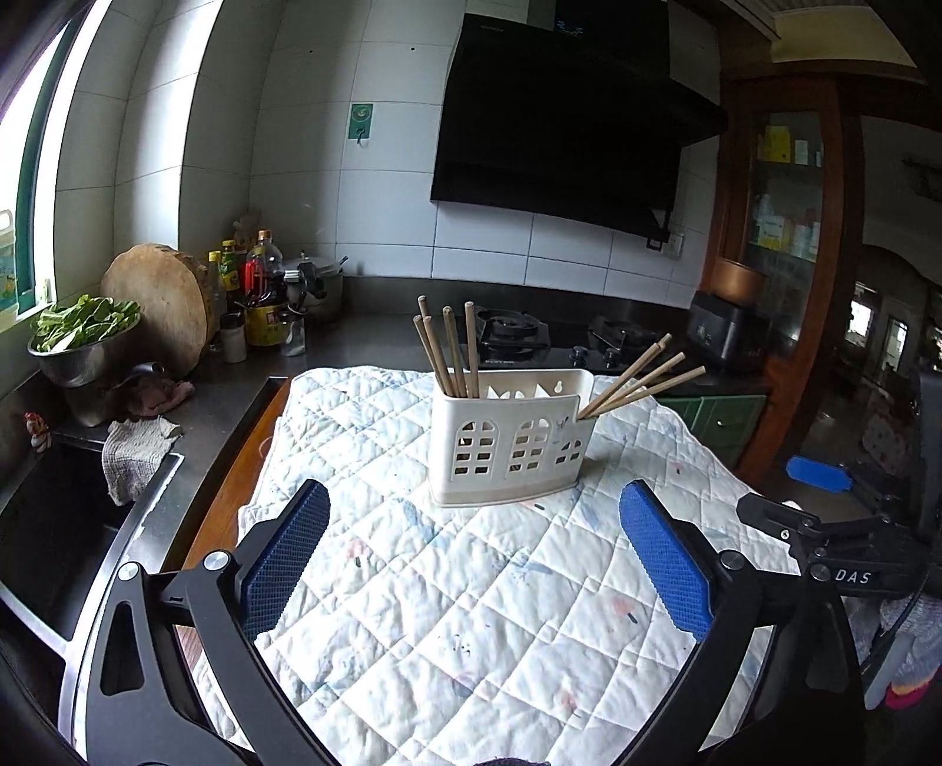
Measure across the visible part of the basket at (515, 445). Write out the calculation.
Physical size ≈ 15.5 cm
Edges: (510, 371), (513, 501)
Apparent size = √((513 - 510)² + (501 - 371)²) = 130 px
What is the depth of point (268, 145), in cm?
86.0
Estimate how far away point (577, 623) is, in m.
0.267
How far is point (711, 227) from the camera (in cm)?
125.3
